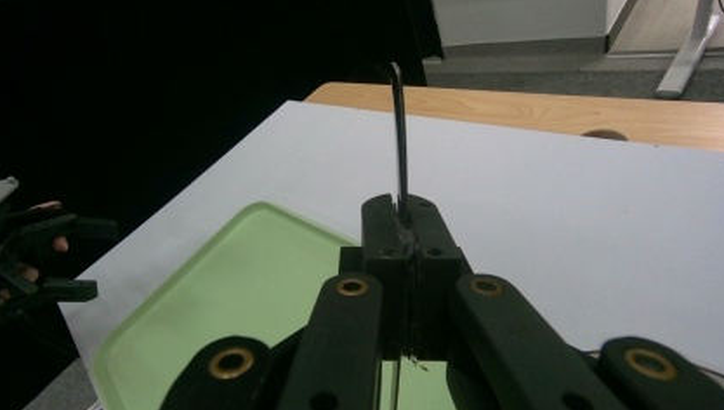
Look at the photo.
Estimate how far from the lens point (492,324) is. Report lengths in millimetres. about 61 millimetres
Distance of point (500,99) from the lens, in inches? about 20.8 inches
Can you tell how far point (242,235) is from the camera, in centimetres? about 49.2 centimetres
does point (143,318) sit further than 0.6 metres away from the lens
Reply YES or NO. NO
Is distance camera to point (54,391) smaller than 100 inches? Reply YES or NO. YES
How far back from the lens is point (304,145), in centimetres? about 59.5 centimetres
